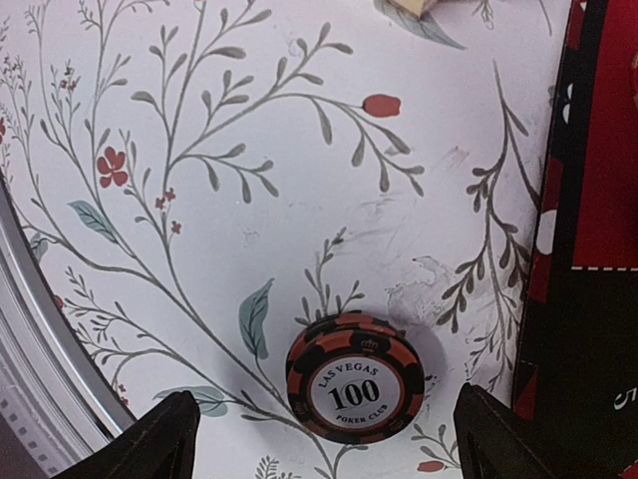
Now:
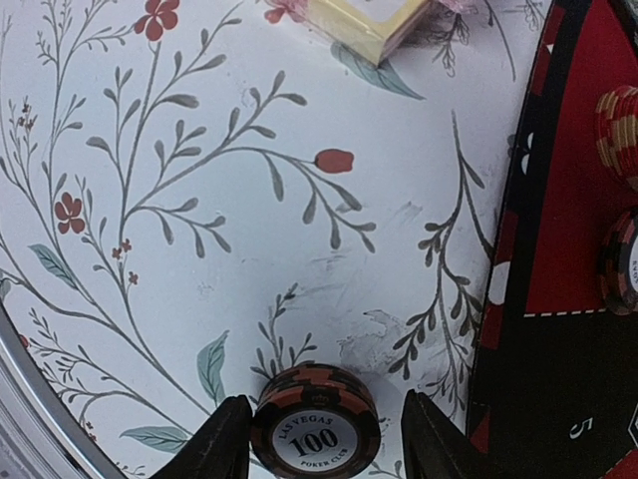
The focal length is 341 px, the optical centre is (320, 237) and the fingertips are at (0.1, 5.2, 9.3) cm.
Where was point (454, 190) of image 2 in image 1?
[499, 136]
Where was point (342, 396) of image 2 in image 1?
[392, 344]
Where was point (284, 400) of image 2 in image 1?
[331, 343]
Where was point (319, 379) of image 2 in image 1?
[367, 324]
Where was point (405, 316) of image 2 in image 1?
[454, 264]
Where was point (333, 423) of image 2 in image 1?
[378, 374]
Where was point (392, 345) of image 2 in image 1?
[441, 295]
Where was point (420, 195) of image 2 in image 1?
[466, 140]
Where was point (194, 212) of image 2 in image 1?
[241, 157]
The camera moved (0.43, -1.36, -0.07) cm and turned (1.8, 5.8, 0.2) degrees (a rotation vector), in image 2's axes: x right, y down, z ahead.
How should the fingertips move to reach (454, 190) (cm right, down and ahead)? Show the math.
In image 1: (499, 136)
Lens distortion: too large to triangulate
Depth by eye ≈ 9.7 cm
Right of the camera ≈ 4.0 cm
Down from the camera ≈ -1.4 cm
From the fingertips = (right, down, depth) - fingertips = (4.0, -1.4, 9.7) - (0.1, 5.2, 9.3) = (3.9, -6.6, 0.4) cm
Would the fingertips close on that exact spot? no
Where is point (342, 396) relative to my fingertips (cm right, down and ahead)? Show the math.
In image 1: (392, 344)
Lens distortion: too large to triangulate
Depth by eye ≈ 8.7 cm
Right of the camera ≈ 0.6 cm
Down from the camera ≈ 4.4 cm
From the fingertips = (right, down, depth) - fingertips = (0.6, 4.4, 8.7) - (0.1, 5.2, 9.3) = (0.5, -0.8, -0.6) cm
Would the fingertips close on that exact spot? maybe
